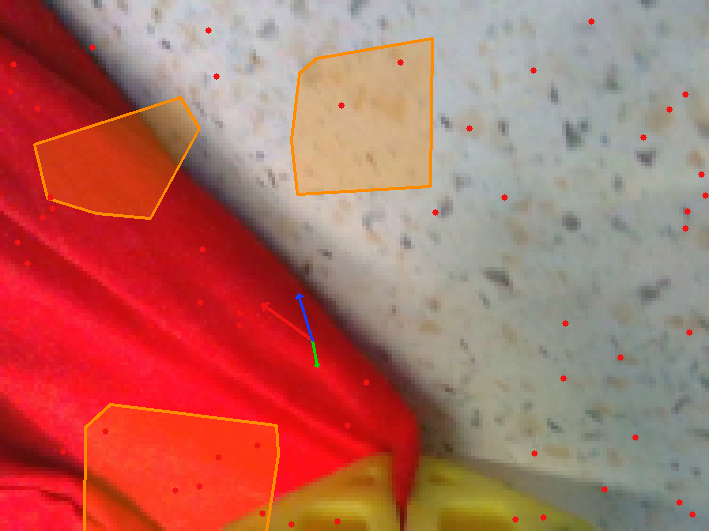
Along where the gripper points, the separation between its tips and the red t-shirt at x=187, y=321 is 1.4 cm.
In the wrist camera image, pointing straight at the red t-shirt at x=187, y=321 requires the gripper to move up.
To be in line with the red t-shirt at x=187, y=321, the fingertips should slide 4.2 cm left.
